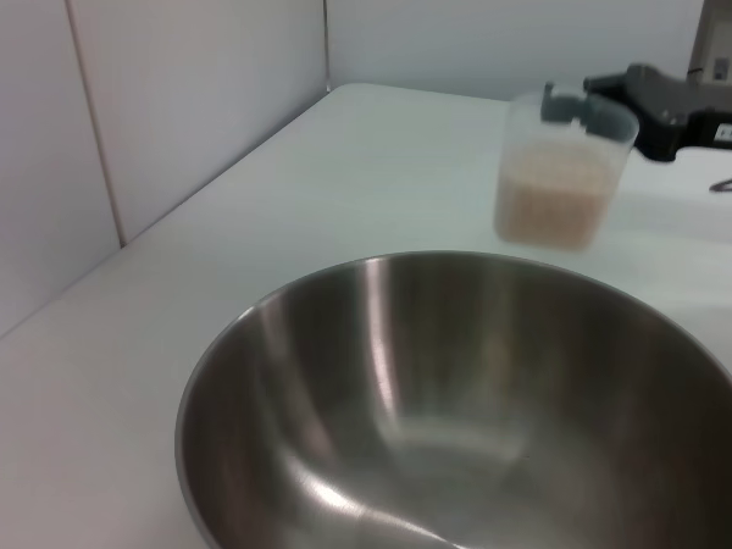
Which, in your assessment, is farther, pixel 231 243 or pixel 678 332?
pixel 231 243

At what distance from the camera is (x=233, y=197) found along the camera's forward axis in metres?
0.624

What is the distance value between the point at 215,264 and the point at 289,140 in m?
0.220

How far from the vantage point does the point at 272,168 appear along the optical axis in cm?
66.8

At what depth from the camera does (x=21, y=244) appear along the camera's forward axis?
468 millimetres

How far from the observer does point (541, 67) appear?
808 mm

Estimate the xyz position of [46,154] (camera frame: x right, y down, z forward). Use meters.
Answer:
(-0.200, -0.075, 0.471)

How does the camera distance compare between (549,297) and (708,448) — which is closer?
(708,448)

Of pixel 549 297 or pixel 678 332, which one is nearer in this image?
pixel 678 332

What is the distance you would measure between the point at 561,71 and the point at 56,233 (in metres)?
0.551

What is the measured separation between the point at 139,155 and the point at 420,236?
0.218 meters

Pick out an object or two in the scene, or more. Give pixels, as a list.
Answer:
- cup (556, 171)

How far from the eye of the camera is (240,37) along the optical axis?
25.87 inches

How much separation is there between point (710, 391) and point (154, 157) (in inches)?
16.69

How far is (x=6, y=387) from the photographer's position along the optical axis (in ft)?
1.422

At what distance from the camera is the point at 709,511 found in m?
0.297

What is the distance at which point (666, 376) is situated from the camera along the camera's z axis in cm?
33.7

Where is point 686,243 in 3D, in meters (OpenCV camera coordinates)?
(0.235, -0.023, 0.551)
